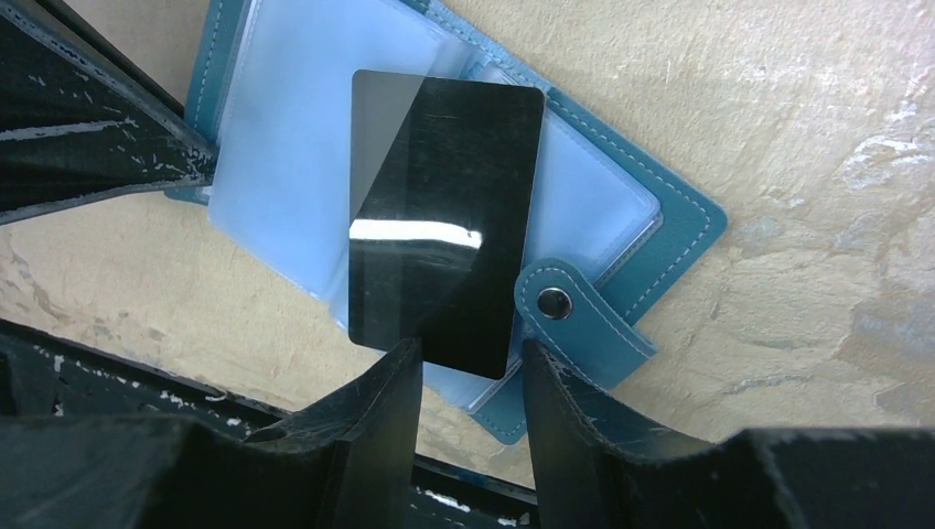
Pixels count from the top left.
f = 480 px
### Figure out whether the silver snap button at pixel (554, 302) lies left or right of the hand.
right

